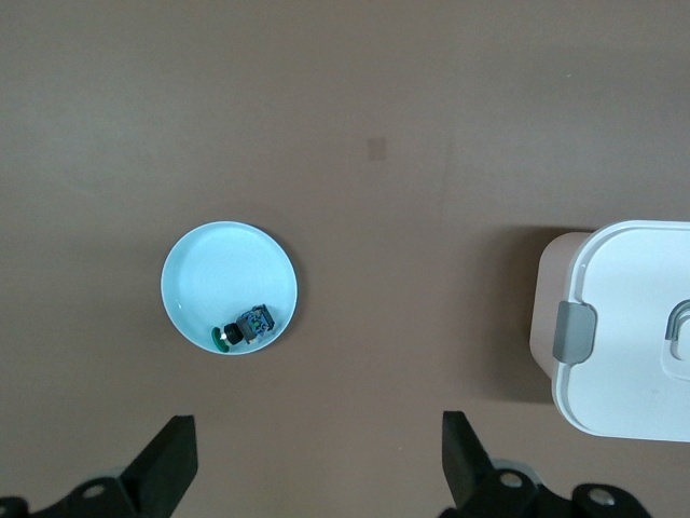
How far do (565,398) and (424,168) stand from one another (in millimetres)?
319

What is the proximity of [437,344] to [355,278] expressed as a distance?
0.15m

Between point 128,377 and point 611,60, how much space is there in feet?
2.57

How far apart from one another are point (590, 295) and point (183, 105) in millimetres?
533

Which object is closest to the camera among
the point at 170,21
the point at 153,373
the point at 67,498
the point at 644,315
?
the point at 67,498

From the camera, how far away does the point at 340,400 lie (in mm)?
606

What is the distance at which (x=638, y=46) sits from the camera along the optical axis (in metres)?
0.53

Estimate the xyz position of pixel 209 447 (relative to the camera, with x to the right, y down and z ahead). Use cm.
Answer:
(-20.7, 27.4, 61.9)

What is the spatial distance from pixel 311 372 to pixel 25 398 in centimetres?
42.3

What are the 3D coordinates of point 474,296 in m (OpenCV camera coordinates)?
(0.176, 0.045, 0.579)

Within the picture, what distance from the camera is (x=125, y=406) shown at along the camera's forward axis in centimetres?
61.0

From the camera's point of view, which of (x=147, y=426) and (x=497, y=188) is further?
(x=147, y=426)

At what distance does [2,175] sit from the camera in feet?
1.83

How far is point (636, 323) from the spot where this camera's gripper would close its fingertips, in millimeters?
408

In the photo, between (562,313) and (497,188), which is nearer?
(562,313)

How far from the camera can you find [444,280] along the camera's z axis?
0.58m

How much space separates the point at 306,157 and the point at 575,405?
0.43m

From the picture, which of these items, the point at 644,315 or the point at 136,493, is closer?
the point at 136,493

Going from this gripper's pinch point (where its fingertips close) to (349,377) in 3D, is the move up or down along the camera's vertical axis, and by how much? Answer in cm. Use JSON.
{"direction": "down", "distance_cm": 10.0}

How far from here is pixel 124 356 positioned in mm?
598

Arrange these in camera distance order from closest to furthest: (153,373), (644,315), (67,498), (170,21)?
(67,498) → (644,315) → (170,21) → (153,373)

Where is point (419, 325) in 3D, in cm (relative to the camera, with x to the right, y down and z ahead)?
(10.0, 8.6, 58.7)

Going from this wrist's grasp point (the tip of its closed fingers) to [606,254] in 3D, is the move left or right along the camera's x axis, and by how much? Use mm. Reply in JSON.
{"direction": "right", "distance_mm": 271}

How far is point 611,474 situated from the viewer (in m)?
0.62

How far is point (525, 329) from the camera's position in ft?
1.93

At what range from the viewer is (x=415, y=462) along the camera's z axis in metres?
0.62

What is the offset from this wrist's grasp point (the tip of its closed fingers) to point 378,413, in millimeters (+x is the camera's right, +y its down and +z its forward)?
(55, 157, 444)
